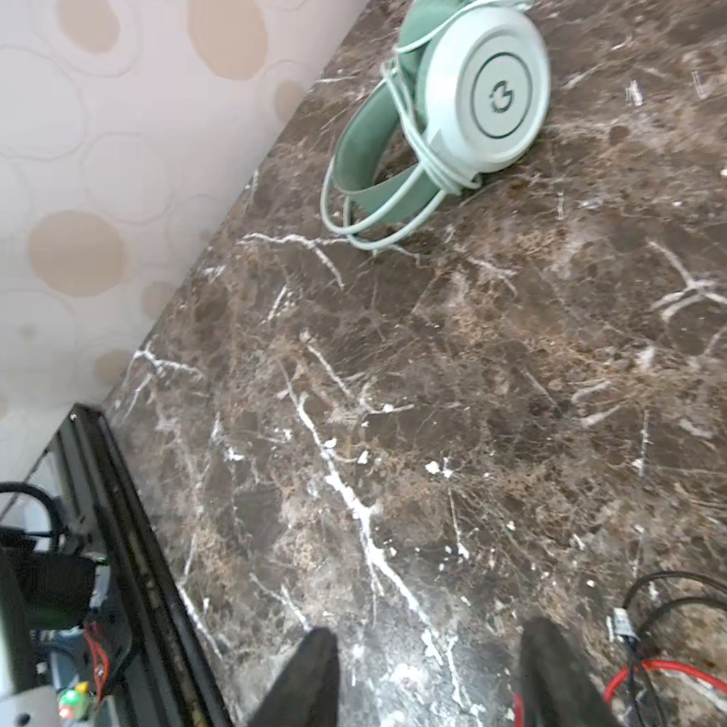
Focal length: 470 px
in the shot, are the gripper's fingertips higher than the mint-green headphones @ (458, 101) no
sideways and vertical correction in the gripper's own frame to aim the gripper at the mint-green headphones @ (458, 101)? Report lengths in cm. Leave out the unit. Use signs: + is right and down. (2.3, -10.0)
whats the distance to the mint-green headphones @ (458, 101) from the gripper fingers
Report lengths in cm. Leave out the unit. 32.9
